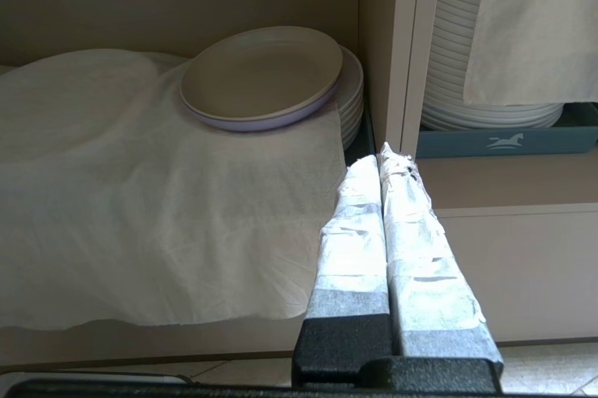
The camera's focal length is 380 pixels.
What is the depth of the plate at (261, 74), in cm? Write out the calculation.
True span ≈ 18.6 cm
Edges: (181, 94), (342, 54)
Span in the image = √((342 - 181)² + (94 - 54)²) = 166 px
Distance = focal length · true span / span in the image = 380 · 18.6 / 166 = 42.6 cm
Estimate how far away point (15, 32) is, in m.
0.579
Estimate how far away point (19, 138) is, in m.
0.420
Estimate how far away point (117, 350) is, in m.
0.631
